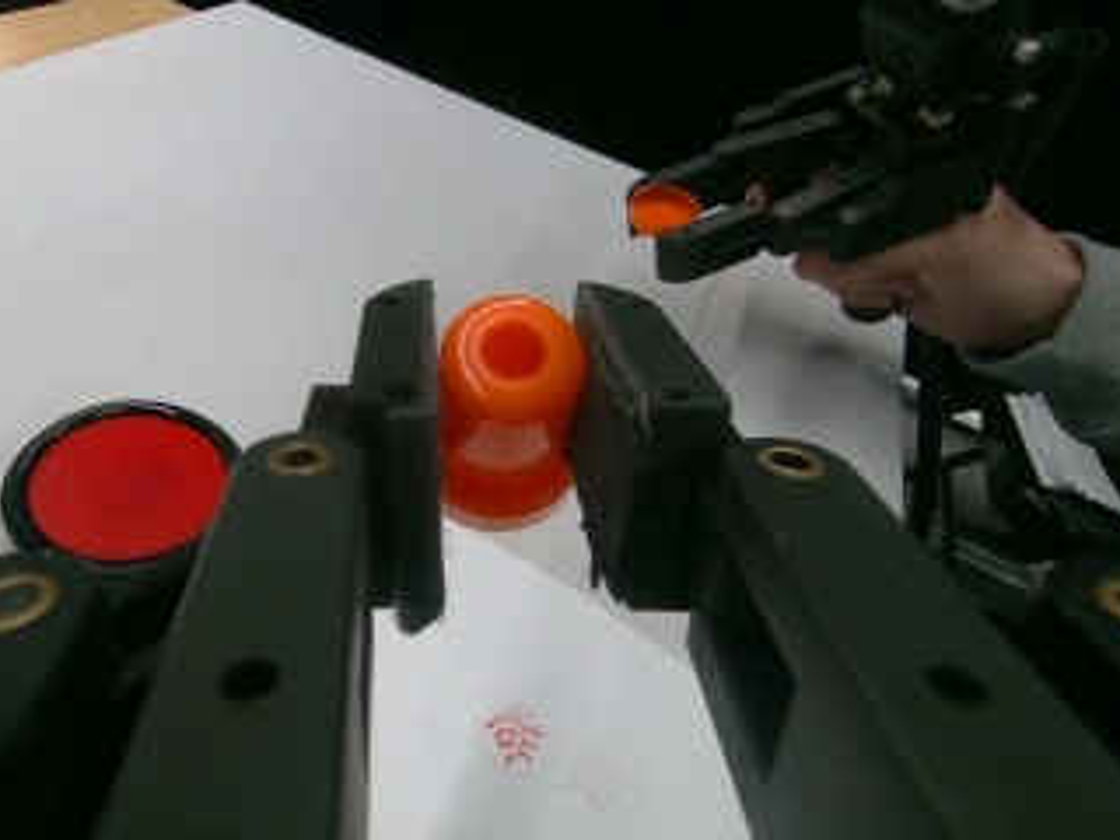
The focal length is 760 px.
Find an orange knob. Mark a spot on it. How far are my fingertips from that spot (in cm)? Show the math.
Where the fingertips would meet: at (485, 387), depth: about 10.8 cm
Orange knob: at (509, 341), depth: about 9.6 cm
Forward = object depth - fingertip depth = 9.6 - 10.8 = -1.2 cm
Right of the fingertips: about 0.3 cm
Down from the fingertips: about -0.5 cm
Distance = sqrt(forward^2 + right^2 + down^2) = sqrt((-1.2)^2 + 0.3^2 + (-0.5)^2) = 1.3 cm
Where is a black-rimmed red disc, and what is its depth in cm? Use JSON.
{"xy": [113, 484], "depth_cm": 22.3}
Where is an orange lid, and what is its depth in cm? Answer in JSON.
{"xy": [666, 208], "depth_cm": 29.5}
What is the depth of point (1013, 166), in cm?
28.3
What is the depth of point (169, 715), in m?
0.046
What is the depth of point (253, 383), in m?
0.282
